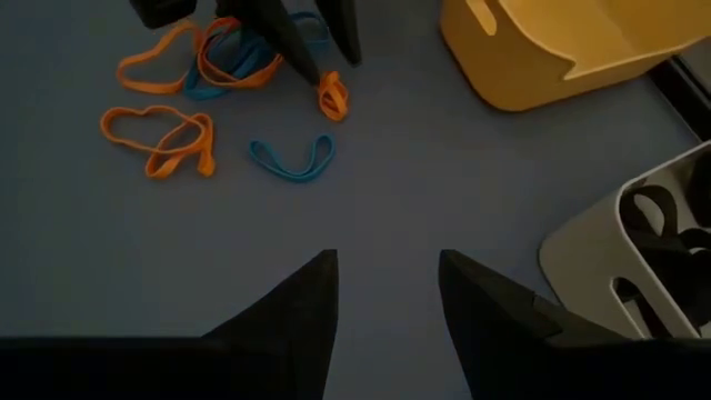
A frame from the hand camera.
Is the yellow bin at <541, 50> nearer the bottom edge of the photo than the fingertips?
No.
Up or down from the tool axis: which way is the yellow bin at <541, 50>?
Up.
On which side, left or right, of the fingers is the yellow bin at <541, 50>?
Right.
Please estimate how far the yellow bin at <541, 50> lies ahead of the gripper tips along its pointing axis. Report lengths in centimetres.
14.3 centimetres.
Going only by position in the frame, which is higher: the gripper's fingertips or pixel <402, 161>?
Pixel <402, 161>.
